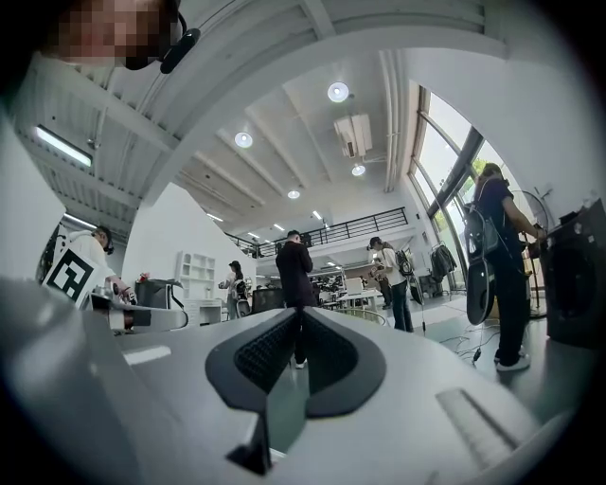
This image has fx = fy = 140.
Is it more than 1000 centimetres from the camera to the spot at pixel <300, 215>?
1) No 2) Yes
1
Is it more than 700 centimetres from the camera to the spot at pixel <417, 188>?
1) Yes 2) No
2
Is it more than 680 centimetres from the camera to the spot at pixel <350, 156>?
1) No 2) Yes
1
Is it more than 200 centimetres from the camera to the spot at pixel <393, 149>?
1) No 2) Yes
2
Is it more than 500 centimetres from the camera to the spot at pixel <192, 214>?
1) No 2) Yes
1
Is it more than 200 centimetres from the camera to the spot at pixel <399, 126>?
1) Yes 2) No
1
